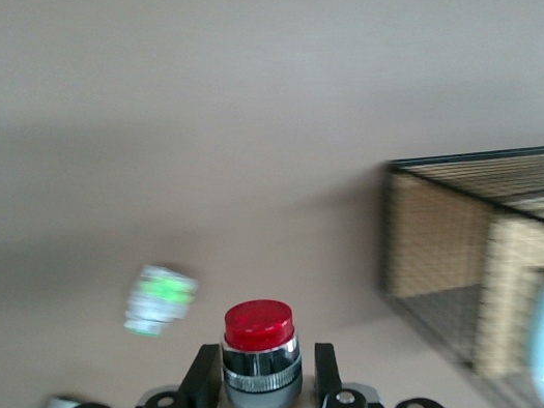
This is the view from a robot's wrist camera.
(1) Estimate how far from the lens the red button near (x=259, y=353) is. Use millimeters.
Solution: 130 millimeters
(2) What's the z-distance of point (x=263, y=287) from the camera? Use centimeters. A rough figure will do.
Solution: 43 centimeters
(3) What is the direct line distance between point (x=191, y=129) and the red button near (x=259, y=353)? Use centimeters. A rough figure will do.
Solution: 27 centimeters
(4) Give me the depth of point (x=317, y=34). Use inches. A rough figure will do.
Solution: 15 inches
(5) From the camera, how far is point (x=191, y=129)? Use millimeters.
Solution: 369 millimeters
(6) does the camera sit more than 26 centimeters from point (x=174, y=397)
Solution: nope
